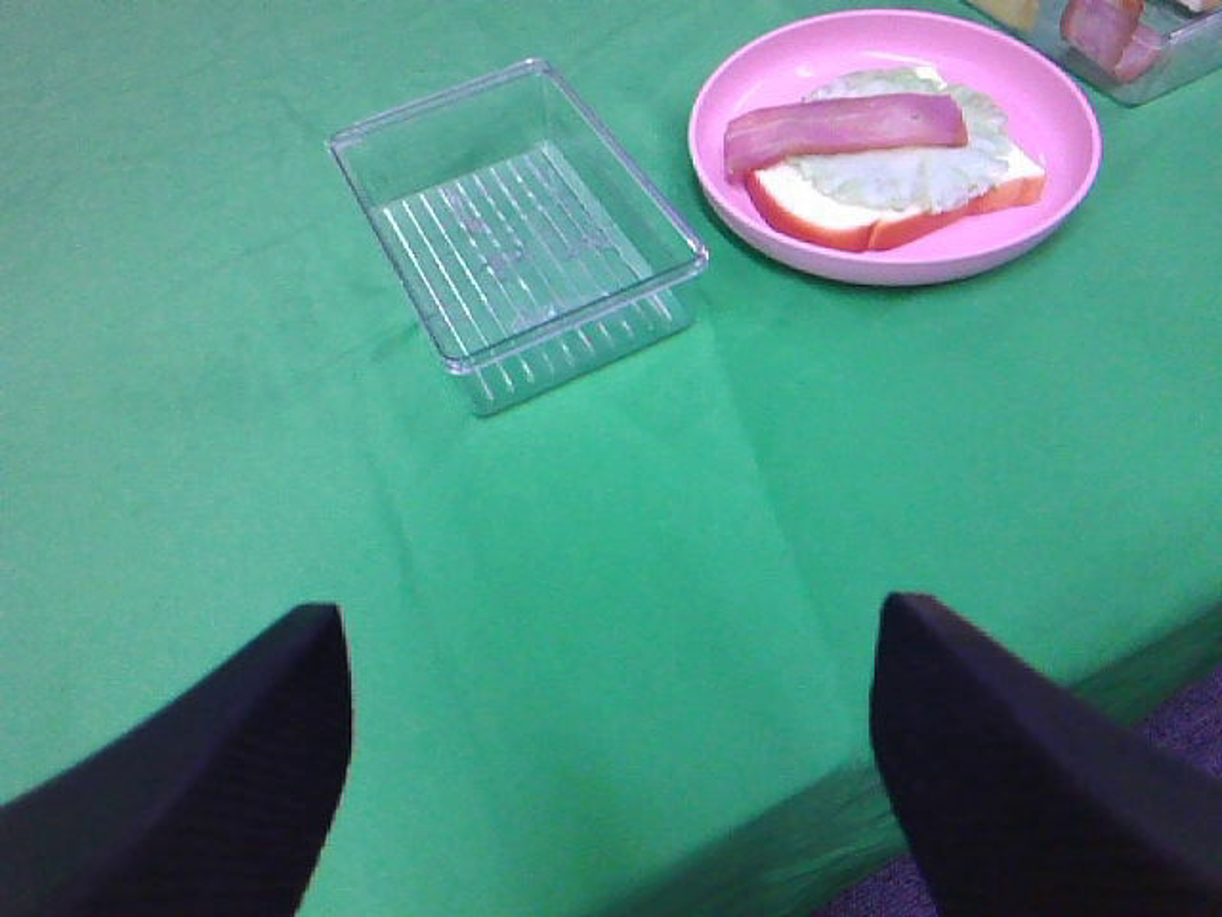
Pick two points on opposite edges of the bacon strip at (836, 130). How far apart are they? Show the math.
True span ~ 12.5 cm
Opposite edges: (723, 148), (961, 111)
Span in pixels = sqrt((961 - 723)**2 + (148 - 111)**2) = 241 px
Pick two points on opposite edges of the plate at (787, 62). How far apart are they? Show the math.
True span ~ 20.8 cm
Opposite edges: (690, 148), (1100, 148)
Span in pixels = 1100 - 690 = 410 px
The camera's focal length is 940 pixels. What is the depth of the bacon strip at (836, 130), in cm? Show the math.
Depth = focal length * true span / span in pixels = 940 * 12.5 / 241 = 48.8 cm
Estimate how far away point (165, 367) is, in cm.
48.8
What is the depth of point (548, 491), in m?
0.423
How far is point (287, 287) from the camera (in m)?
0.515
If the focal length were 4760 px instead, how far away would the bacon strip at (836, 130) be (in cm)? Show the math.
Depth = focal length * true span / span in pixels = 4760 * 12.5 / 241 = 246.9 cm
